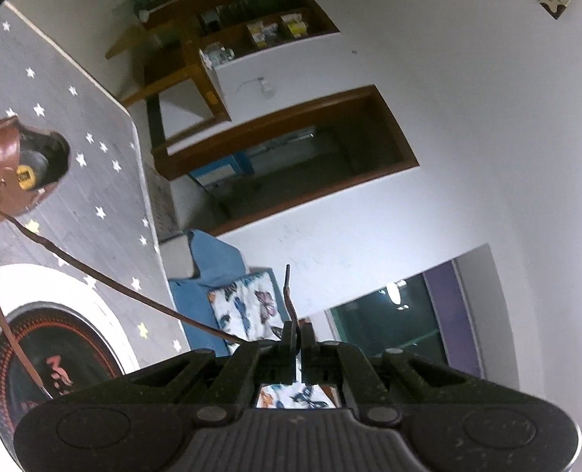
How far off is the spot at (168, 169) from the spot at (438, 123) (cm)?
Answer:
240.8 cm
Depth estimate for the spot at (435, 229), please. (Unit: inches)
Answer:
79.4 in
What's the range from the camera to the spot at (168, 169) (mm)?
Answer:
2386 mm
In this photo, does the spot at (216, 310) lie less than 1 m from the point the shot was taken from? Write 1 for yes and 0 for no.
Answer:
0
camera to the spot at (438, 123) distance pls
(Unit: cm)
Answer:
216.4 cm
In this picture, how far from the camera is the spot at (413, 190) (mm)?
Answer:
2084 mm
